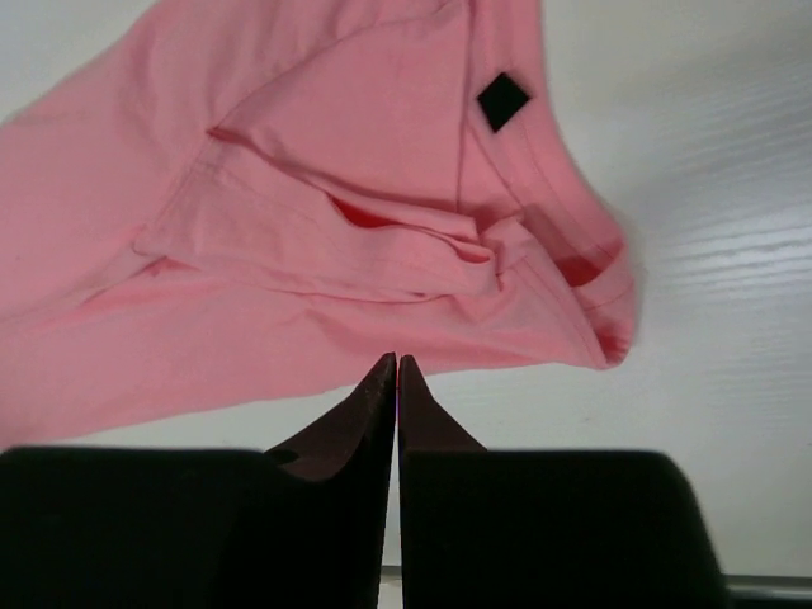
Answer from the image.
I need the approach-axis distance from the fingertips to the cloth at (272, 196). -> around 12.2 cm
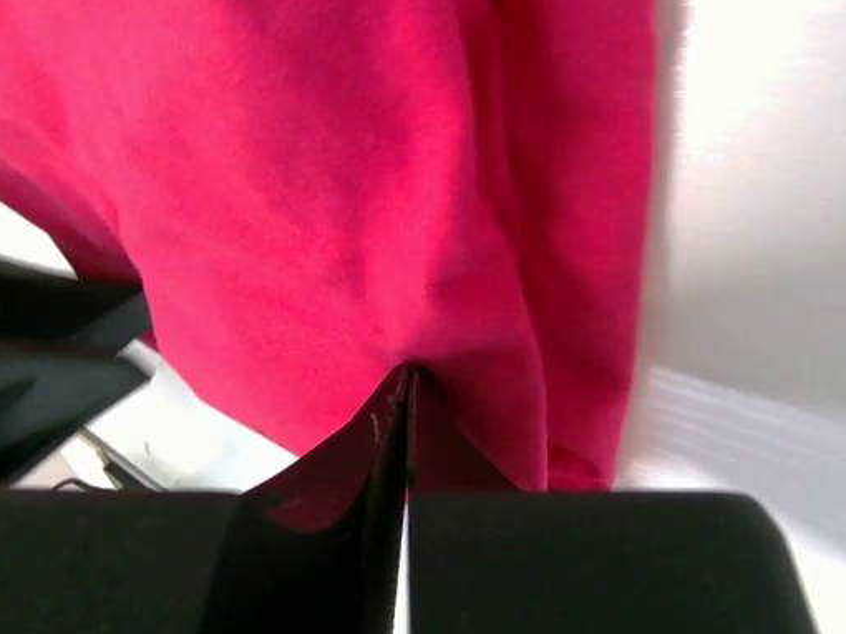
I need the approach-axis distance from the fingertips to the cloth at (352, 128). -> around 2.3 cm
